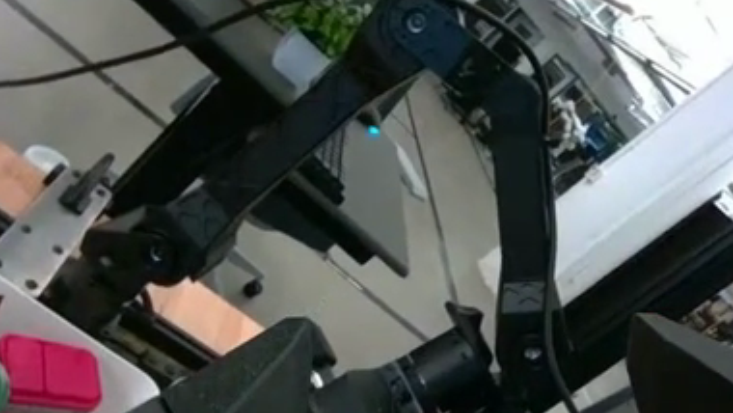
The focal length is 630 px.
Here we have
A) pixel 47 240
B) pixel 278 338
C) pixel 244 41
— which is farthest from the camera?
pixel 244 41

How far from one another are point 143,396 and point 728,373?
45.1 centimetres

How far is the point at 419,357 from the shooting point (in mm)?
495

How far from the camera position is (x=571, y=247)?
416.6 cm

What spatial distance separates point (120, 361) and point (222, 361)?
16.23 inches

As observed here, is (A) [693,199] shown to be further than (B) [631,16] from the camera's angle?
No

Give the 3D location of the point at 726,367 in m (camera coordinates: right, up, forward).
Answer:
(0.048, -0.021, 0.078)

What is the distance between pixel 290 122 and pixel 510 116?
0.525ft

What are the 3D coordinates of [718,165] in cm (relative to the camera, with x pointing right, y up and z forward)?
(217.9, 25.9, 370.3)

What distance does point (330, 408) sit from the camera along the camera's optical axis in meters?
0.447

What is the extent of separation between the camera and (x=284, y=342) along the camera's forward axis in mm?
94

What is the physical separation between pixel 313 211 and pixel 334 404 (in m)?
0.591

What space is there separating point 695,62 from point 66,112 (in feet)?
13.847

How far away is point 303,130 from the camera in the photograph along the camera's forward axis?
1.538 ft

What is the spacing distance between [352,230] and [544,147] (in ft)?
2.047

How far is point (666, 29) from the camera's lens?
178.20 inches

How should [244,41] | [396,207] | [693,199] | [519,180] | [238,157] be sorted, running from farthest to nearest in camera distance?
[693,199] → [396,207] → [244,41] → [238,157] → [519,180]

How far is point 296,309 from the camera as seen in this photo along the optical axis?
2.529 metres

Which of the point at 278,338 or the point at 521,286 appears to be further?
the point at 521,286

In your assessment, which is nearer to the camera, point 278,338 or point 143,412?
point 143,412

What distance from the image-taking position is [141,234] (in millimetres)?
494

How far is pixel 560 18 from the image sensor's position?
472.7cm

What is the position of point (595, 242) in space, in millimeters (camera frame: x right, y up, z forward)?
(1540, -240, 4089)
